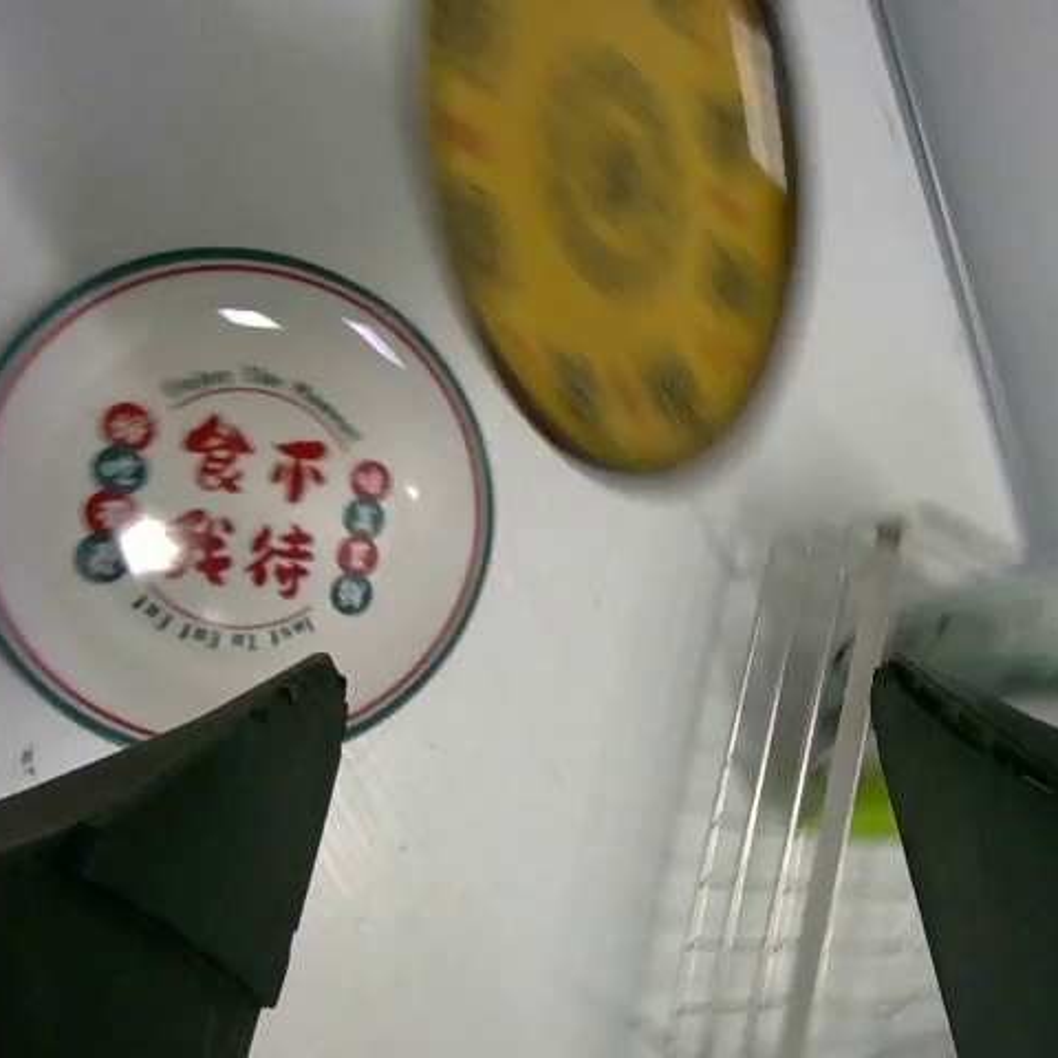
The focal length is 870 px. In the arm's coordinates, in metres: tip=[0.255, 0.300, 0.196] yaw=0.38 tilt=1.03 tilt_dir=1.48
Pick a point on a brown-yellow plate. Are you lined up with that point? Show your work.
Brown-yellow plate: pixel (613, 153)
Going straight down, the gripper lands at: (271, 616)
Error right in the picture ≈ 0.055 m
Error up in the picture ≈ 0.132 m
Picture right, in the arm's axes = (cos(yaw), sin(yaw)) = (cos(0.38), sin(0.38)) = (0.929, 0.371)
Picture up, in the arm's axes = (-sin(yaw), cos(yaw)) = (-0.371, 0.929)
Move = error right * picture right + error up * picture up = 0.055 * (0.929, 0.371) + 0.132 * (-0.371, 0.929) = (0.002, 0.143) m
Target = tip + move = (0.255, 0.300) + (0.002, 0.143) = (0.257, 0.443) m
Length of the move = sqrt(0.002^2 + 0.143^2) = 0.143 m
Lined up (within 0.02 m)? 0.143 >= 0.02, so no
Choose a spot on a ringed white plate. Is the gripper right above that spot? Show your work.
Ringed white plate: pixel (221, 472)
Going straight down, the gripper lands at: (271, 616)
Error right in the picture ≈ -0.018 m
Error up in the picture ≈ 0.050 m
Picture right, in the arm's axes = (cos(yaw), sin(yaw)) = (cos(0.38), sin(0.38)) = (0.929, 0.371)
Picture up, in the arm's axes = (-sin(yaw), cos(yaw)) = (-0.371, 0.929)
Move = error right * picture right + error up * picture up = -0.018 * (0.929, 0.371) + 0.050 * (-0.371, 0.929) = (-0.035, 0.040) m
Target = tip + move = (0.255, 0.300) + (-0.035, 0.040) = (0.220, 0.340) m
Length of the move = sqrt((-0.035)^2 + 0.040^2) = 0.053 m
Lined up (within 0.02 m)? 0.053 >= 0.02, so no
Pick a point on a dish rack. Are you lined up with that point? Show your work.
Dish rack: pixel (735, 946)
Going straight down, the gripper lands at: (271, 616)
Error right in the picture ≈ 0.244 m
Error up in the picture ≈ -0.190 m
Picture right, in the arm's axes = (cos(yaw), sin(yaw)) = (cos(0.38), sin(0.38)) = (0.929, 0.371)
Picture up, in the arm's axes = (-sin(yaw), cos(yaw)) = (-0.371, 0.929)
Move = error right * picture right + error up * picture up = 0.244 * (0.929, 0.371) + (-0.190) * (-0.371, 0.929) = (0.297, -0.086) m
Target = tip + move = (0.255, 0.300) + (0.297, -0.086) = (0.552, 0.214) m
Length of the move = sqrt(0.297^2 + (-0.086)^2) = 0.309 m
Lined up (within 0.02 m)? 0.309 >= 0.02, so no
